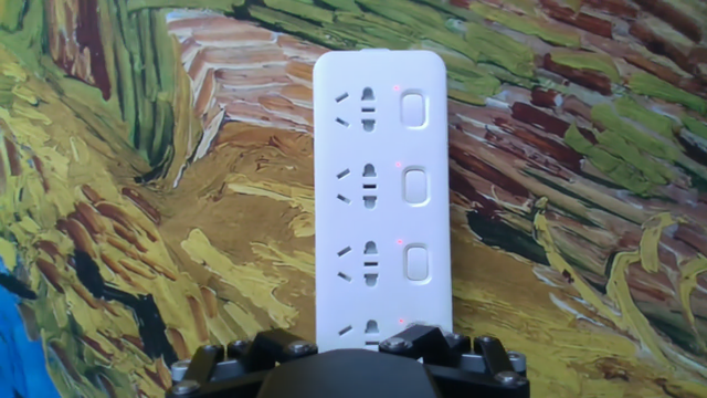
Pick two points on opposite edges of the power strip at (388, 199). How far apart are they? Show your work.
Real size ≈ 7.2 cm
Opposite edges: (315, 200), (447, 199)
Size in the image = √((447 − 315)² + (200 − 199)²) = 132 px
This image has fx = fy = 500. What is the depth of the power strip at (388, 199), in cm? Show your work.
Distance = focal length × real size / size in the image = 500 × 7.2 / 132 = 27.3 cm
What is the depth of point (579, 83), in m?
0.303
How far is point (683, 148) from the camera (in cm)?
30.3
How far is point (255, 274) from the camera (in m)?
0.295
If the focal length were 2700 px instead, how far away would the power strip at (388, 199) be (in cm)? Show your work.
Distance = focal length × real size / size in the image = 2700 × 7.2 / 132 = 147.3 cm
